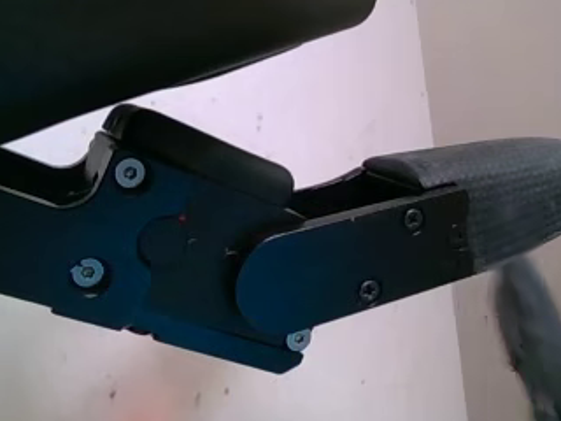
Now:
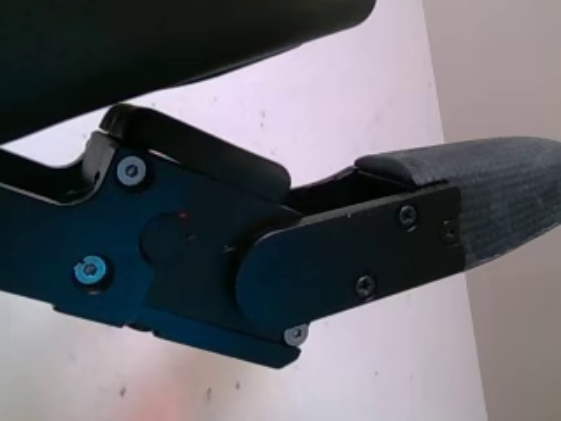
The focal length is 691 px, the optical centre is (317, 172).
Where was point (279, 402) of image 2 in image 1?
[268, 409]
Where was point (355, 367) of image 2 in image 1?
[342, 375]
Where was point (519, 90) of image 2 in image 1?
[510, 103]
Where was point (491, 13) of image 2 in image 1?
[485, 25]
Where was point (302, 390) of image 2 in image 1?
[290, 397]
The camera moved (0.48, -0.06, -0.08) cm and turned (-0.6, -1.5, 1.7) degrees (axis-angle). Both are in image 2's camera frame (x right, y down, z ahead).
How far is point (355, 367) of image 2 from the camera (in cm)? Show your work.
Same point in image 1: (342, 375)
Lens distortion: small
With the camera's turn undone = (342, 375) rotated by (0.6, 1.5, -1.7) degrees = (366, 366)
Disparity in x = 366 − 355 = 11 px
Pixels from centre = 366 − 317 = 49 px
Depth = (focal length × move right − pixels from centre × move ahead) ÷ disparity = (691 × 0.48 − 49 × (-0.08)) ÷ 11 = (331.68 − (-3.92)) ÷ 11 = 335.6 ÷ 11 = 30.5 cm
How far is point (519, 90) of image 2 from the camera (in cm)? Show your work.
Same point in image 1: (510, 103)
Lens distortion: small
With the camera's turn undone = (510, 103) rotated by (0.6, 1.5, -1.7) degrees = (528, 89)
Disparity in x = 528 − 519 = 9 px, too small to triangulate
Estimated depth ≈ 40.6 cm
